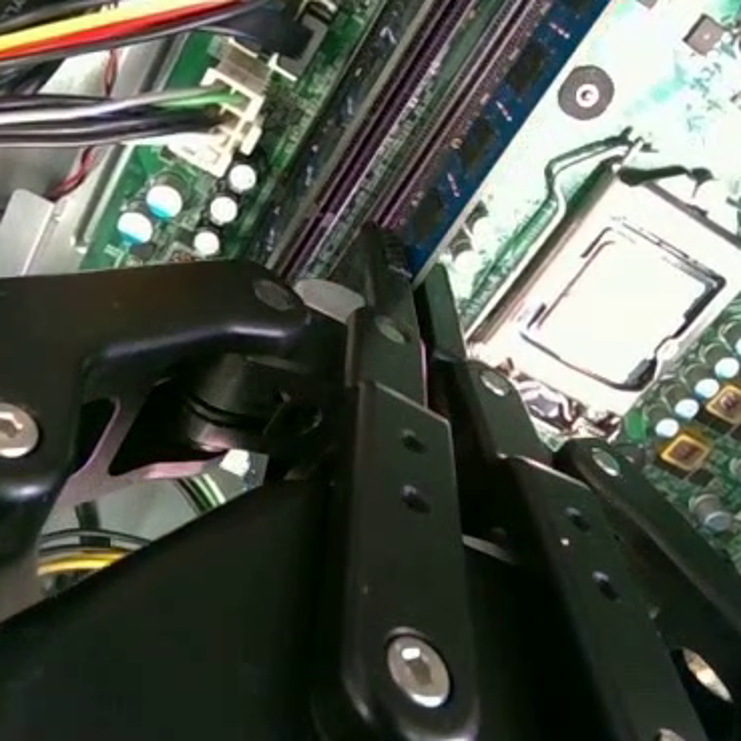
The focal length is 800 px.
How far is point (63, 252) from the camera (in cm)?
20.1
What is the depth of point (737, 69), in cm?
16.9
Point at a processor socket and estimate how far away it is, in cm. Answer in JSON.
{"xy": [619, 292], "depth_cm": 19.1}
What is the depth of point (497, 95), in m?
0.164
